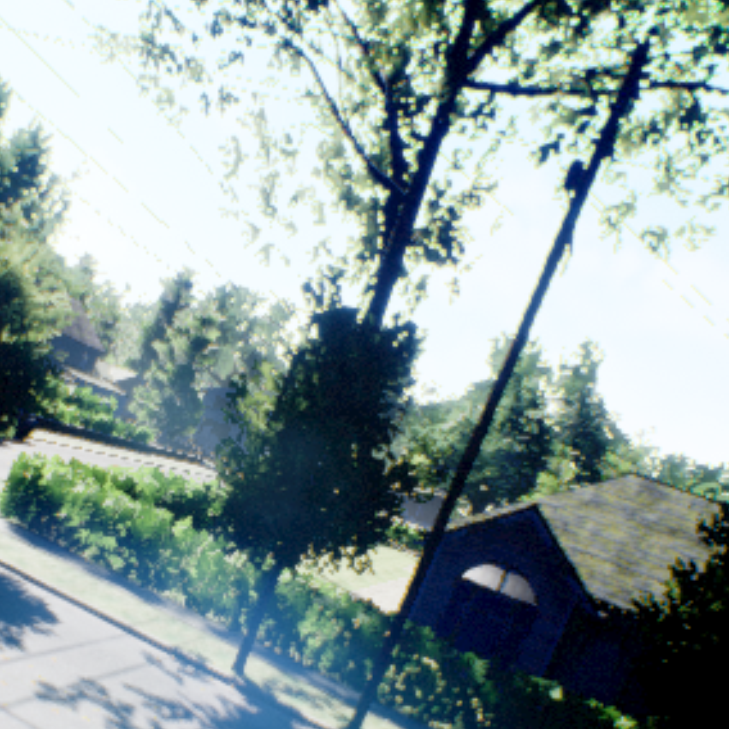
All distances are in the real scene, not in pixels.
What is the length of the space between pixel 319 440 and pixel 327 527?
162 centimetres

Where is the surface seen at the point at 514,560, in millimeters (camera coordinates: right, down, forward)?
(4365, 6017, 25290)

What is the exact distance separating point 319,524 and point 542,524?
11884mm

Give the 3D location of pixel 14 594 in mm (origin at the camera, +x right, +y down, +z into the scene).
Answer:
(-6308, 4129, 13575)

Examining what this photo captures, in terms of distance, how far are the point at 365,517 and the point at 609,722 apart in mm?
6475

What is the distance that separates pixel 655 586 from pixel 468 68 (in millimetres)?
16116

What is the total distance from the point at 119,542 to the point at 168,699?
7017 mm

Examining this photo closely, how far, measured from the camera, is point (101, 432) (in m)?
53.6

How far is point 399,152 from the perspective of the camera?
22934 millimetres

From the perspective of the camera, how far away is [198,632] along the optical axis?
52.1 feet

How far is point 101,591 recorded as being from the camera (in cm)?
1587

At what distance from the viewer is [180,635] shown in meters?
15.1

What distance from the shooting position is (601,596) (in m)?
25.6

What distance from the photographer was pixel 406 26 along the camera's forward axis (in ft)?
76.0

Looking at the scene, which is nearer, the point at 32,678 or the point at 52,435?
the point at 32,678

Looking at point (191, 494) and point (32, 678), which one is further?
point (191, 494)

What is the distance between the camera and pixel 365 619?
1679 cm

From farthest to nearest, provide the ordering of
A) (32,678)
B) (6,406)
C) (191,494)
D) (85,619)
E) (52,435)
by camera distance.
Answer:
(52,435), (191,494), (6,406), (85,619), (32,678)

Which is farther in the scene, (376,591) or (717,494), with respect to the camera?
(717,494)

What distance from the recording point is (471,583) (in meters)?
25.3

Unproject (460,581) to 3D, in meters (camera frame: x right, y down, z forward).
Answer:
(2.87, 6.73, 25.40)

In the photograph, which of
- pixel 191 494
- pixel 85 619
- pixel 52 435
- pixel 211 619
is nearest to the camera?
pixel 85 619

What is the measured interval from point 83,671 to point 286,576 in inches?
272
